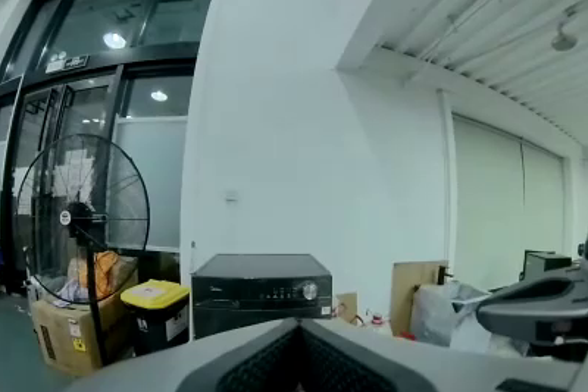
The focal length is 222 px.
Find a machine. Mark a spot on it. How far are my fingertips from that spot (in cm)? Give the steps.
Where the fingertips would meet: at (308, 312), depth ≈ 11.0 cm
Machine: at (260, 282), depth ≈ 86.5 cm
Ahead = object depth - fingertip depth = 86.5 - 11.0 = 75.5 cm
Right of the fingertips ≈ -13.7 cm
Down from the fingertips ≈ 23.7 cm
Total distance = √(ahead² + right² + down²) = √(75.5² + (-13.7)² + 23.7²) = 80.3 cm
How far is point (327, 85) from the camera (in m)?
1.711
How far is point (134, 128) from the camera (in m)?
1.824
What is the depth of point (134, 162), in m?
1.822
